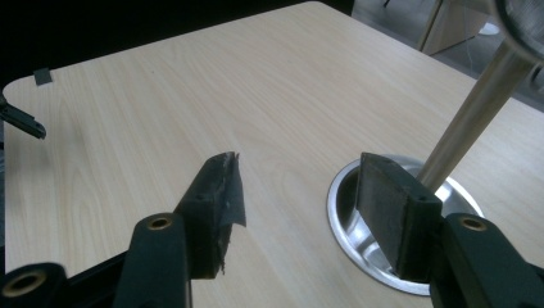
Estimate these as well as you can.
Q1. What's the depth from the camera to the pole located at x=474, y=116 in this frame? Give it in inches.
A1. 7 in

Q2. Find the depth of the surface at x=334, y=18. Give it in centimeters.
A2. 54 cm

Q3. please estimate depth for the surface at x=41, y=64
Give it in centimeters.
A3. 50 cm

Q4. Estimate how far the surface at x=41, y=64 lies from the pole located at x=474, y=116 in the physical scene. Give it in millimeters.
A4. 649 mm

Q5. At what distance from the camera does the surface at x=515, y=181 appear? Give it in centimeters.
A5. 29 cm

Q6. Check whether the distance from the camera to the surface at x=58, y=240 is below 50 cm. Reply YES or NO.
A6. YES

